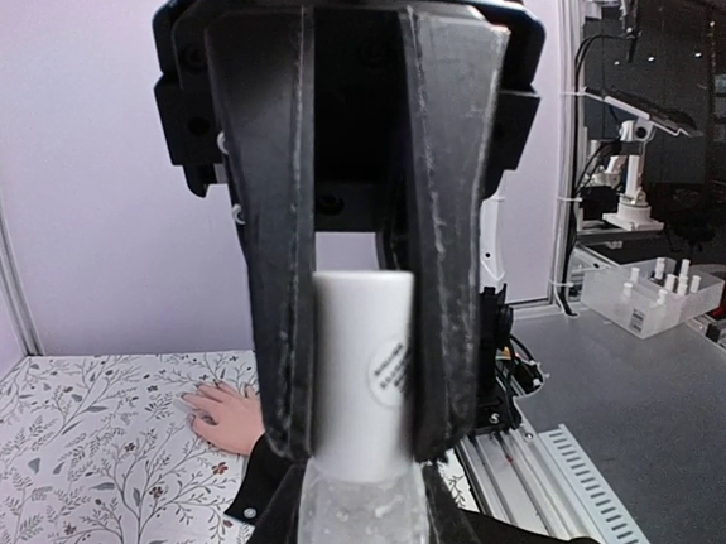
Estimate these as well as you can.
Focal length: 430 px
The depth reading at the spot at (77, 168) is 589 millimetres.
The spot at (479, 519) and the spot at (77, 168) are 736 millimetres apart.
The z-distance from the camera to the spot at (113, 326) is 686 millimetres.
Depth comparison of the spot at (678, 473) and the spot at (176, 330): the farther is the spot at (176, 330).
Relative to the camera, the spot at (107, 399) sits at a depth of 527 millimetres.
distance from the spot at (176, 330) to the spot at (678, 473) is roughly 764 millimetres
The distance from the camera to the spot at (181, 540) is 322 millimetres.
